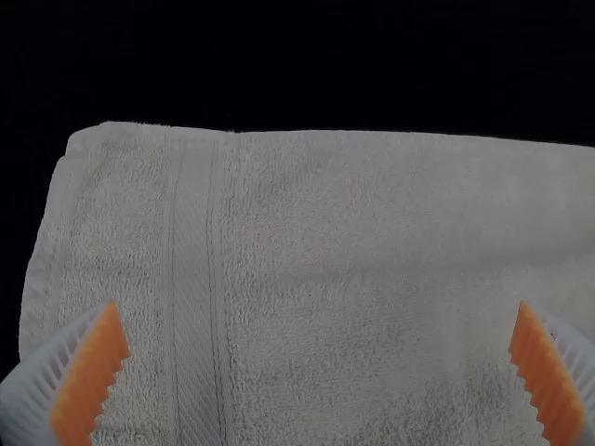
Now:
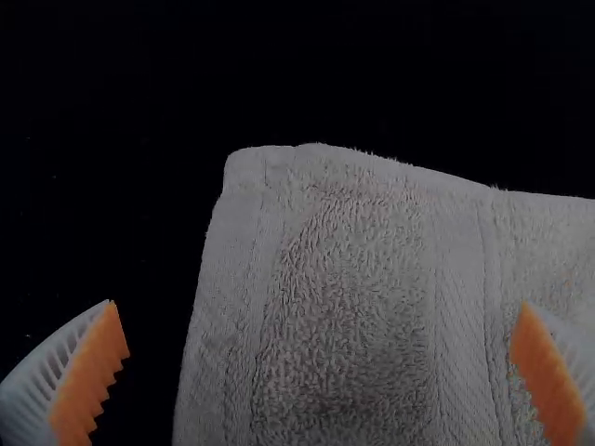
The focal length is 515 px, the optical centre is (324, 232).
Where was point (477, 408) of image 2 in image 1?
[195, 262]
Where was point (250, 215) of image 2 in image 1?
[73, 169]
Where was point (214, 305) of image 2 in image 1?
[52, 214]
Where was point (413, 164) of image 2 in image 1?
[170, 129]
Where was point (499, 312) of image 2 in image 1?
[217, 205]
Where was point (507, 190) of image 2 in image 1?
[242, 131]
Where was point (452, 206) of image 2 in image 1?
[192, 148]
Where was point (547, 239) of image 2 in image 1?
[267, 159]
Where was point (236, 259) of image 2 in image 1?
[64, 191]
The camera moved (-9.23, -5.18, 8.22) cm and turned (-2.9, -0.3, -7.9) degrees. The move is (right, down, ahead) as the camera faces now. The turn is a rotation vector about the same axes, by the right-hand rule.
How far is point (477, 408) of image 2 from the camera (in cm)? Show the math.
Match in image 1: (195, 262)
Lens distortion: too large to triangulate
Estimated depth ≈ 12.2 cm
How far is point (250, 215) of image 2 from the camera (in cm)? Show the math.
Match in image 1: (73, 169)
Lens distortion: too large to triangulate
Estimated depth ≈ 12.9 cm
